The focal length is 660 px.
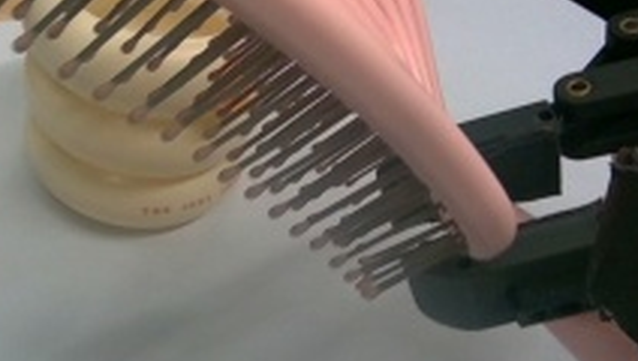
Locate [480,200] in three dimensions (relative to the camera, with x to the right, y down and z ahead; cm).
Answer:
(2.1, 0.3, 9.5)

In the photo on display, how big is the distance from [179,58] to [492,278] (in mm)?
131

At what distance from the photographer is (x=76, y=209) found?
26.5cm

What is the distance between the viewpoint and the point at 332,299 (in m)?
0.288

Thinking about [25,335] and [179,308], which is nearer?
[25,335]

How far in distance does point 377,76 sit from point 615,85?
97 millimetres

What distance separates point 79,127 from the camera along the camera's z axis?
0.769 ft

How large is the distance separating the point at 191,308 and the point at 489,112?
0.239 metres

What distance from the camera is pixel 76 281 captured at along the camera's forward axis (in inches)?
10.01

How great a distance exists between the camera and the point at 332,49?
72 millimetres

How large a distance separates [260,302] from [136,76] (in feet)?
0.367

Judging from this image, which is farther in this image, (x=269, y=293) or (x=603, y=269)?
(x=269, y=293)

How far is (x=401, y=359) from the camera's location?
0.914 feet

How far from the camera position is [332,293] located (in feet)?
0.953

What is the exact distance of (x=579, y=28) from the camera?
53.1cm

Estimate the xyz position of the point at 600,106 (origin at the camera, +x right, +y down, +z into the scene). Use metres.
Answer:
(0.060, -0.016, 0.154)

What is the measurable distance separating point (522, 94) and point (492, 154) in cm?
31.1

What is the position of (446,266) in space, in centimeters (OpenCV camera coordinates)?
(2.4, 1.6, 13.2)

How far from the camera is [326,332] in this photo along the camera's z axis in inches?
10.87

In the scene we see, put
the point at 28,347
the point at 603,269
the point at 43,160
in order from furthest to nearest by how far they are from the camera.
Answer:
the point at 43,160 > the point at 28,347 > the point at 603,269

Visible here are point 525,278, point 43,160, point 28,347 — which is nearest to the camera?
point 525,278

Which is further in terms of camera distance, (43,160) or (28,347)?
(43,160)

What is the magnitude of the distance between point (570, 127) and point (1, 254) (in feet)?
0.692
